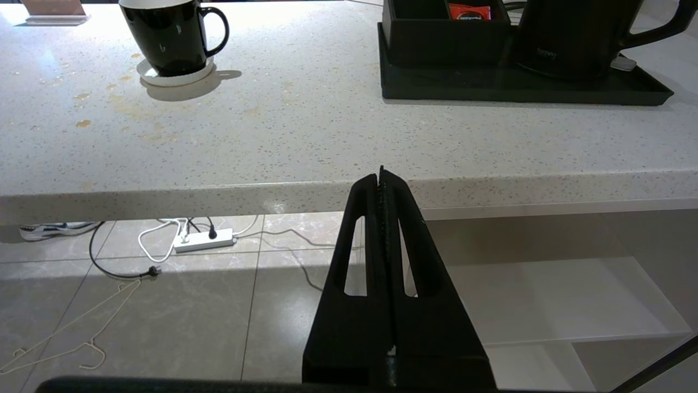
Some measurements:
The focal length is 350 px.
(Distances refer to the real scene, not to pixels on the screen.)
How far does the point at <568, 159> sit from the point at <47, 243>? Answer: 170 cm
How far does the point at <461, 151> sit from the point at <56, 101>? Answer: 48 cm
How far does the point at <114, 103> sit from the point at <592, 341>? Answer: 85 cm
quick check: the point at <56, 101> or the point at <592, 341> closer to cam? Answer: the point at <56, 101>
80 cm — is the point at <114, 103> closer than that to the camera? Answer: yes
